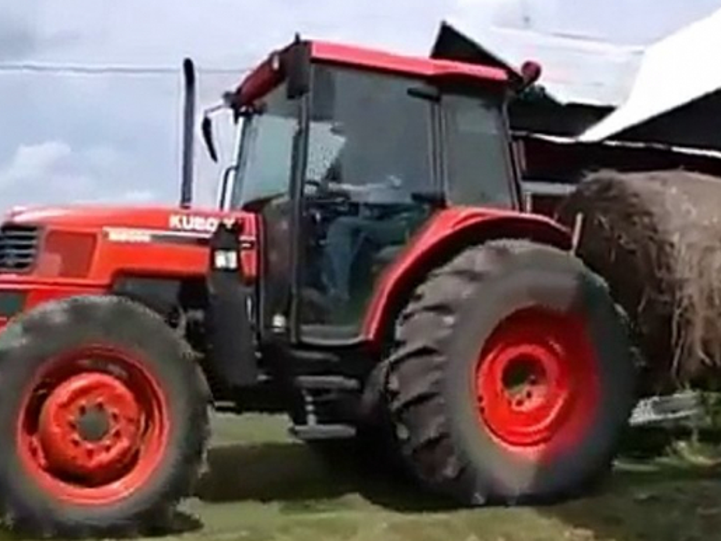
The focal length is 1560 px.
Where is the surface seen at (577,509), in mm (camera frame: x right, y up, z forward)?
(1011, -1113, 7283)

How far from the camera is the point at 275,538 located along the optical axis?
653 centimetres

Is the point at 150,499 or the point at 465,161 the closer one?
the point at 150,499

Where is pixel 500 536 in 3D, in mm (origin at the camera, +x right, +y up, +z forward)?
(605, -1146, 6751)

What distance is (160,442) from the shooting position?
22.6 ft

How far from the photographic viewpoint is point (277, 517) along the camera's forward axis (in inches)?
283

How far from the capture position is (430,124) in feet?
26.0

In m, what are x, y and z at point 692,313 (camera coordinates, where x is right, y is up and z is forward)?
(1.73, -0.22, 8.13)

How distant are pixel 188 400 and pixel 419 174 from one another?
1760 millimetres

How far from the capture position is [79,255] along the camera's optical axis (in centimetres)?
736

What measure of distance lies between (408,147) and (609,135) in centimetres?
693

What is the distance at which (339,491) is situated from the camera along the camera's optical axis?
820 centimetres

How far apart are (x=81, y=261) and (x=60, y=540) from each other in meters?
1.39

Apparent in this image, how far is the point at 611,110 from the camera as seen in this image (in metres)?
16.2

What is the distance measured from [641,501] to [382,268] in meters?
1.68

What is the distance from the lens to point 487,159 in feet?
26.5

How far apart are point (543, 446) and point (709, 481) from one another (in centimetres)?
89

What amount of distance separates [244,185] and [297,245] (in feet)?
2.94

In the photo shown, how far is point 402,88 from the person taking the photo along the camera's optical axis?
312 inches
